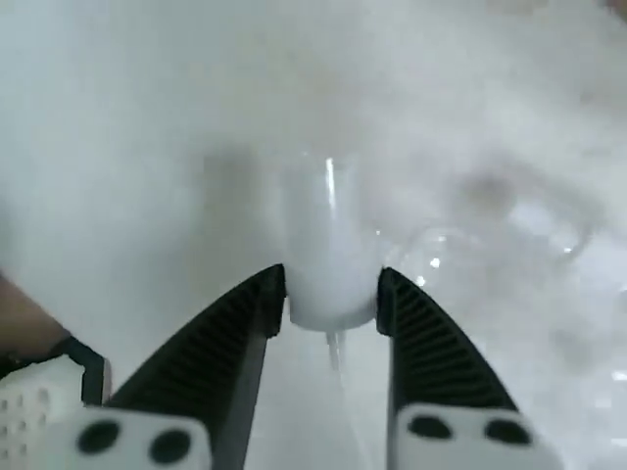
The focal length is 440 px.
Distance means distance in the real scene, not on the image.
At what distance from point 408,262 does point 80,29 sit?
12.9cm

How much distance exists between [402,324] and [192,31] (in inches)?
4.25

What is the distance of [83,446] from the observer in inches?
2.80

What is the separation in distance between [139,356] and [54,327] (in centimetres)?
3.5

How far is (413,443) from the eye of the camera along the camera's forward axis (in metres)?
0.07

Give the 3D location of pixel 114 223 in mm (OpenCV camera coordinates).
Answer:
(-73, -4, 154)

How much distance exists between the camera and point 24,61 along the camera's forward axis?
14.5 cm

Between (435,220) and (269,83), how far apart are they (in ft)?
0.22

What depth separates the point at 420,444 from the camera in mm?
74

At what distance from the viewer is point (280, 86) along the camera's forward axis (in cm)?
13.6

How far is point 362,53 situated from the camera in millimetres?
131

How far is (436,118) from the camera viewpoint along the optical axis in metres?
0.13

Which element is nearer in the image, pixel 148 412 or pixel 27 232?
pixel 148 412

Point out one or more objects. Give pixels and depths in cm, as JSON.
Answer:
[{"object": "thin dip tube", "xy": [333, 352], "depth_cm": 15.8}]

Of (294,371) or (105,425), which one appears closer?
(105,425)

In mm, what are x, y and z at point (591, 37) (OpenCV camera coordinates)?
(76, -56, 126)

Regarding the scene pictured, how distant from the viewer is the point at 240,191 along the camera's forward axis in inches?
5.77
